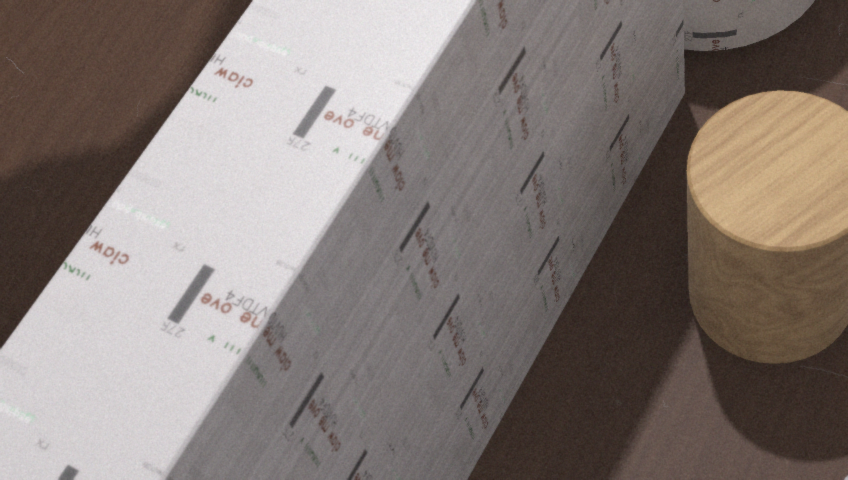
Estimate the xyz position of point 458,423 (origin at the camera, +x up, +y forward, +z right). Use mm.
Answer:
(-56, 439, 11)

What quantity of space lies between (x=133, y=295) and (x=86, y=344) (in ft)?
0.047

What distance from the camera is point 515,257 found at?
427 mm

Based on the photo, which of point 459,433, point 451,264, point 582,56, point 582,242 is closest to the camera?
point 451,264

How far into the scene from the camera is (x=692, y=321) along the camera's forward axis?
1.587ft

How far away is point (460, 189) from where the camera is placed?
367 mm

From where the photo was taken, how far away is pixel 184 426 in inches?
11.43

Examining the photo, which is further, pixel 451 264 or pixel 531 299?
pixel 531 299

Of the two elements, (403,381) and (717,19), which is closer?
(403,381)

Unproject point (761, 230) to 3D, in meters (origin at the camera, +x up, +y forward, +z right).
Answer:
(0.003, 0.407, 0.096)

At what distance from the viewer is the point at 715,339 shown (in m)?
0.476

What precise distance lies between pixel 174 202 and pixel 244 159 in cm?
1.8

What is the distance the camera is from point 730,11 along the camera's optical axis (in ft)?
1.666

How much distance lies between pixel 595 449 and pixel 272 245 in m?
0.195

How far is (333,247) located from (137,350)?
1.88 inches

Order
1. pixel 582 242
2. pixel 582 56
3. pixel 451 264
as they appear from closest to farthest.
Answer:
pixel 451 264 → pixel 582 56 → pixel 582 242

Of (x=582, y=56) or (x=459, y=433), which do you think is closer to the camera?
(x=582, y=56)

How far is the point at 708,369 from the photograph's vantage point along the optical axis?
1.557ft

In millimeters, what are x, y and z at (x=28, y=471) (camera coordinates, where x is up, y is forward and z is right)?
(-47, 291, -81)

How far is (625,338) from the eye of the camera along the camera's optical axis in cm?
48.5

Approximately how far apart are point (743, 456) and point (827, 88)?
0.145 meters

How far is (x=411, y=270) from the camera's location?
0.359m

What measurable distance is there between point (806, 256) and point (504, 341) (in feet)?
0.319
